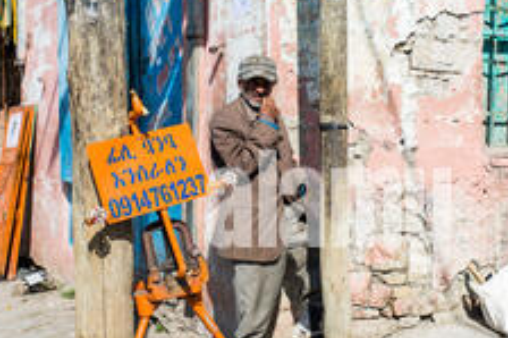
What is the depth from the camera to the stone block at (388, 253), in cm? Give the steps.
Edges: (364, 253), (408, 253)
Physical span across the view ≈ 29.7 cm
Apparent span = 408 - 364 = 44 px
Focal length ≈ 780 px
Depth = focal length * physical span / apparent span = 780 * 29.7 / 44 = 526.5 cm
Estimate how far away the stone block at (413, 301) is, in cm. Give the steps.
Edges: (390, 301), (434, 301)
Physical span across the view ≈ 30.5 cm
Apparent span = 434 - 390 = 44 px
Depth = focal length * physical span / apparent span = 780 * 30.5 / 44 = 540.7 cm
